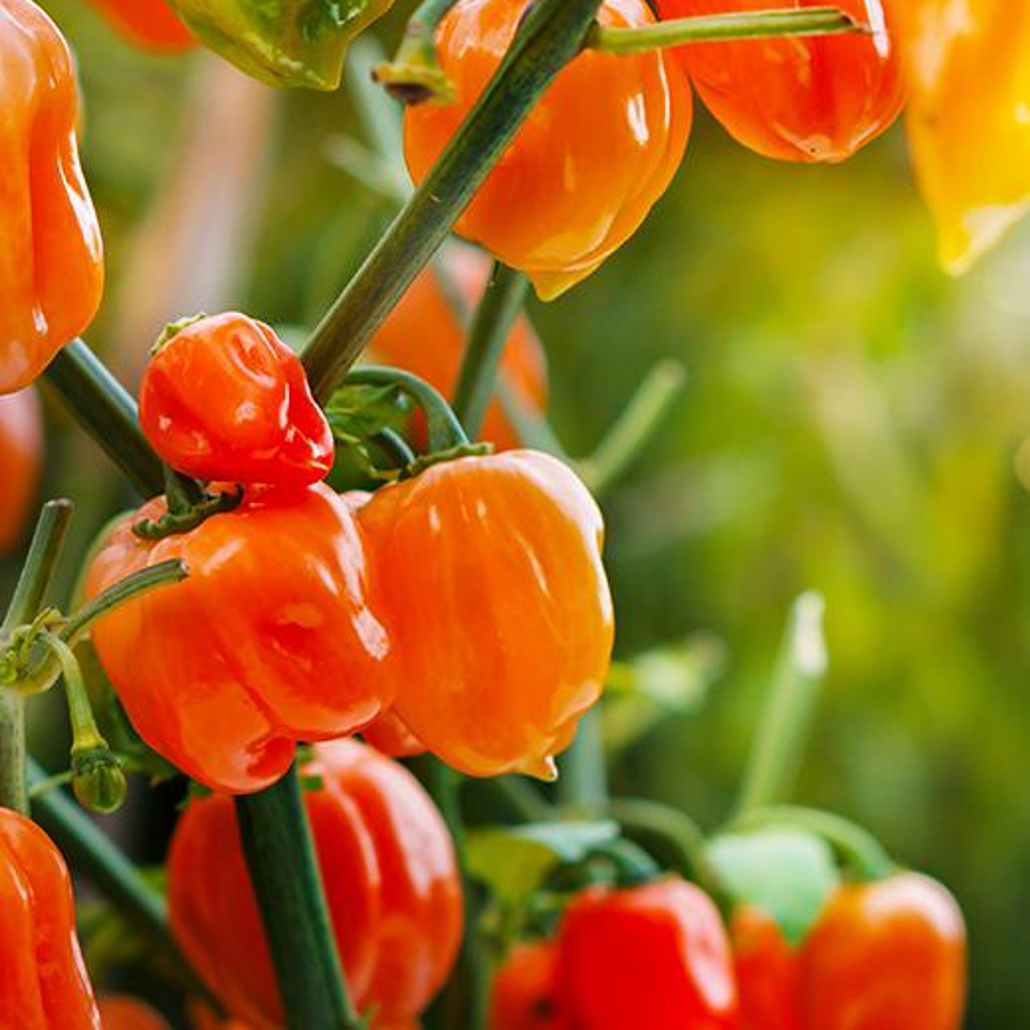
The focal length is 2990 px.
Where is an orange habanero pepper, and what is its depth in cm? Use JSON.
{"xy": [490, 609], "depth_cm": 40.8}
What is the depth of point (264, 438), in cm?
38.9
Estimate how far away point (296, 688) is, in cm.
40.1
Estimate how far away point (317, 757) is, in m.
0.50
